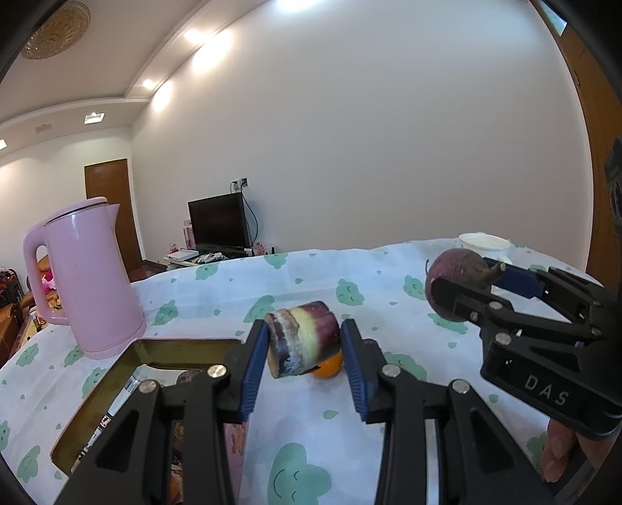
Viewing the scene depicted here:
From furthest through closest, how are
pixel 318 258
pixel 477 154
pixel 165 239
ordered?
pixel 165 239
pixel 477 154
pixel 318 258

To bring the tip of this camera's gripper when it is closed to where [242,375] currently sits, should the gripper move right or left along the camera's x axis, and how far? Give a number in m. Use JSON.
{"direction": "left", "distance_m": 0.022}

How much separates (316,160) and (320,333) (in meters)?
1.487

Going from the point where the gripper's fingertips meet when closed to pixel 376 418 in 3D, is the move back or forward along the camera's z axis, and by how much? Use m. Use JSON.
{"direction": "back", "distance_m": 0.065}

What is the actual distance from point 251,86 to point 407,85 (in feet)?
3.933

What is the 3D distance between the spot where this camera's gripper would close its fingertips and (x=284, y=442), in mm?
111

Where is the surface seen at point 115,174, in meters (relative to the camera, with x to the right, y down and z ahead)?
(-3.306, -1.591, 2.933)

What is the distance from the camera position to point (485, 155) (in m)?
0.879

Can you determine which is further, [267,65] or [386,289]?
[267,65]

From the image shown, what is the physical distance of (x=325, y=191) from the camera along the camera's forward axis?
1.463 metres

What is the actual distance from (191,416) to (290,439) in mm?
141

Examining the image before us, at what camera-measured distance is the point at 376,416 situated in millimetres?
65

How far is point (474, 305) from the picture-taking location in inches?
3.78

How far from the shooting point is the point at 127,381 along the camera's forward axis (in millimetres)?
191

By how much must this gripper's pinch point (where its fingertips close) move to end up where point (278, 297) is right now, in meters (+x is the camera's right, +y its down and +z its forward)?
(-0.044, 0.018, 0.259)

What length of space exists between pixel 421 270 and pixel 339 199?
1.104 m

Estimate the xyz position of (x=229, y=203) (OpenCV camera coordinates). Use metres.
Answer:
(-0.596, -0.492, 1.765)

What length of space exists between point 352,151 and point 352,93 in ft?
1.278

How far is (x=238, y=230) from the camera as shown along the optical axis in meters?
1.801

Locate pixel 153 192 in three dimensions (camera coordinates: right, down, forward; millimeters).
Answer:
(-2148, -1049, 2771)

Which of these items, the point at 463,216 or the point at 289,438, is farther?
the point at 463,216

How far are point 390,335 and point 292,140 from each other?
1.525m

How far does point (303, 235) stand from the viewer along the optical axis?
164.8cm

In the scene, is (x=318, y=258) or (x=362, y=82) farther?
(x=362, y=82)

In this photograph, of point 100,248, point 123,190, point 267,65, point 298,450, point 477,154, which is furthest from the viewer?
point 123,190

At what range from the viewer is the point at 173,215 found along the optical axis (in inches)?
101.48

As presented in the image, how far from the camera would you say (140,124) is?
263.2 centimetres
